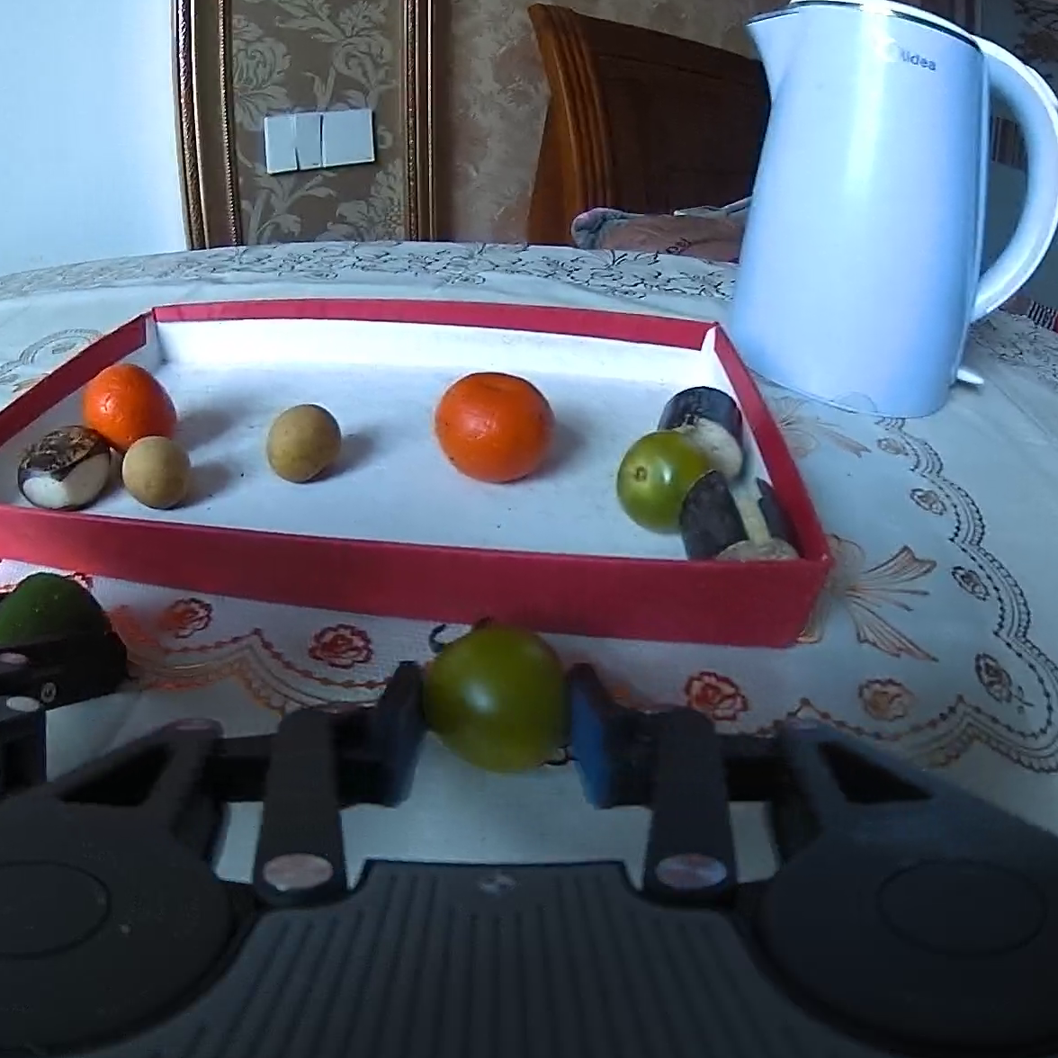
With pixel columns counted from the left edge, is the centre column minus the white kettle's column negative or positive? negative
If the image were mistakenly rotated 180 degrees, which side of centre would the white kettle land on, right or left? left
A helper must lay a rope straight from the camera to one object. Which requires the longest rope, the white kettle or the green fruit at (497,684)? the white kettle
Which way, left or right, would the bigger orange at (492,419) travel in the picture if someone kicked it straight away from the small round tan fruit at (301,443)? right
Going sideways from the left border of the picture to the bigger orange at (492,419), would the path cross the small round tan fruit at (301,443)'s horizontal position? yes
